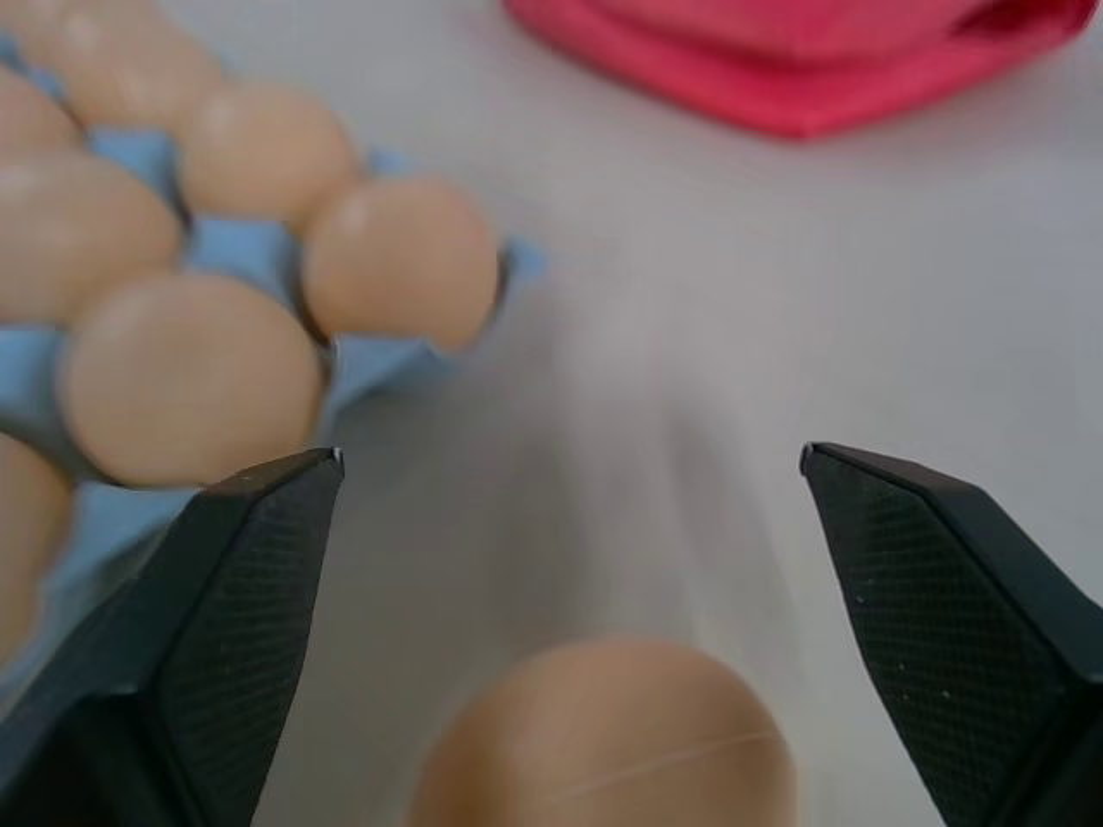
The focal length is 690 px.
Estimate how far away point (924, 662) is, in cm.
7.2
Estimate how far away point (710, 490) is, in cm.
15.0
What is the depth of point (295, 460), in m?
0.091
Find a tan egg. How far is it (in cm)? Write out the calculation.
Location: (400, 250)
Opposite edges: (308, 246), (497, 273)
Apparent size = sqrt((497 - 308)^2 + (273 - 246)^2) = 191 px
Actual size: about 4.1 cm
Depth = focal length * actual size / apparent size = 690 * 4.1 / 191 = 14.8 cm
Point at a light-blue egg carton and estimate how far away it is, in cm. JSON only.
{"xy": [116, 524], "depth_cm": 9.9}
